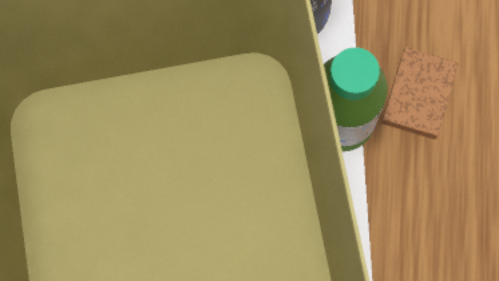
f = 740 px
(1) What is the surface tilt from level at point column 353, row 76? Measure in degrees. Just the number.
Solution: 0
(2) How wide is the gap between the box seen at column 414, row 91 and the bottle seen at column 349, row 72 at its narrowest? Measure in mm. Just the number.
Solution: 5
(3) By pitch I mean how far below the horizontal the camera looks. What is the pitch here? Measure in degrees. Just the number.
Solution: 73
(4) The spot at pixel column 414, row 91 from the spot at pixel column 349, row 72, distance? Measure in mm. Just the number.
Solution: 109
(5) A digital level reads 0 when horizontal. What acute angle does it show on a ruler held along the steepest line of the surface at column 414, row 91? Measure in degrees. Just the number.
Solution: 0
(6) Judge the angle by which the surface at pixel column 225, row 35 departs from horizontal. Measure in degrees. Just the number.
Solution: 90
